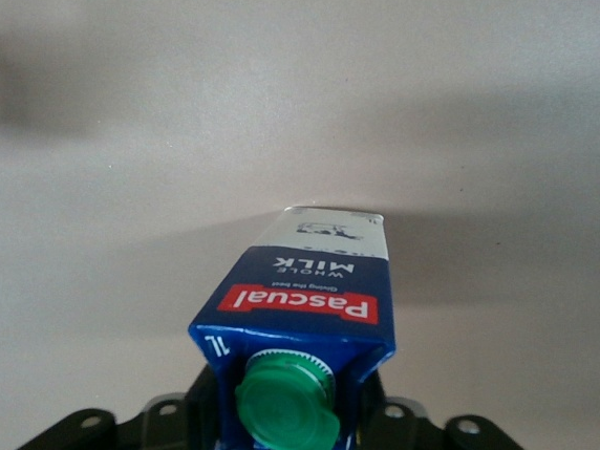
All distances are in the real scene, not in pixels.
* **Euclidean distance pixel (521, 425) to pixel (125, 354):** 14.1 inches
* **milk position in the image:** (313, 296)
